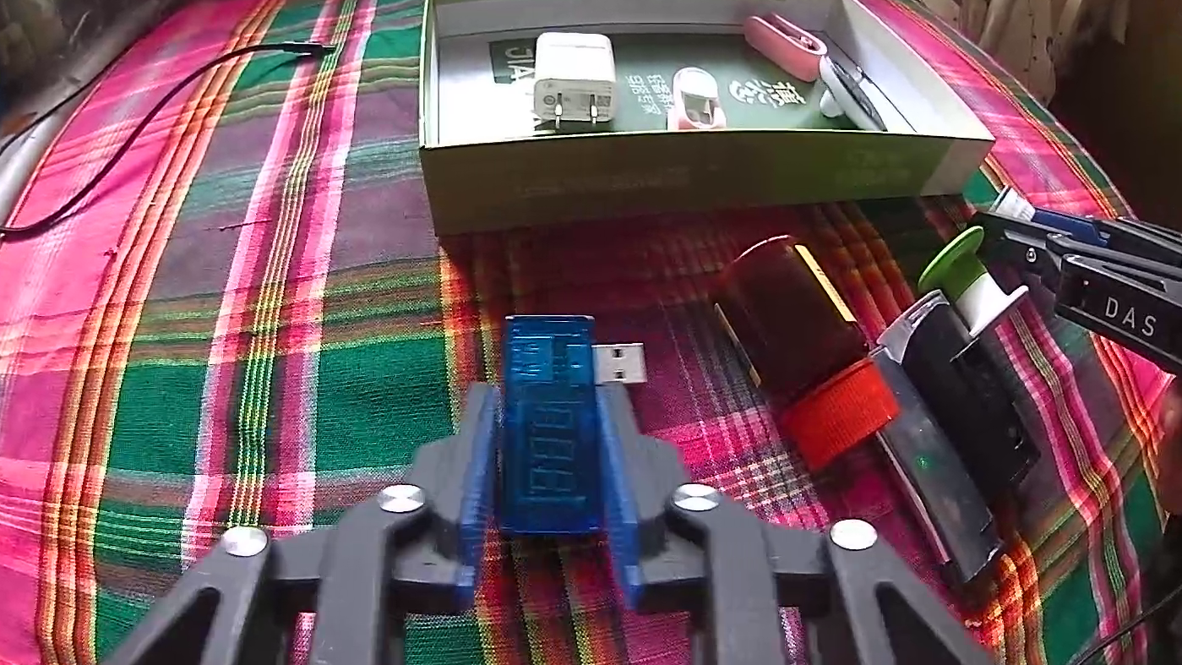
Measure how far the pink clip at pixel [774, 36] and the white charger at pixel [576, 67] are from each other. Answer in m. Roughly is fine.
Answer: 0.12 metres
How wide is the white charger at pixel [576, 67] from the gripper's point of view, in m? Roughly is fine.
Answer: 0.03 metres
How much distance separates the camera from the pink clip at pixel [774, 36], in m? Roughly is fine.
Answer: 0.23 metres
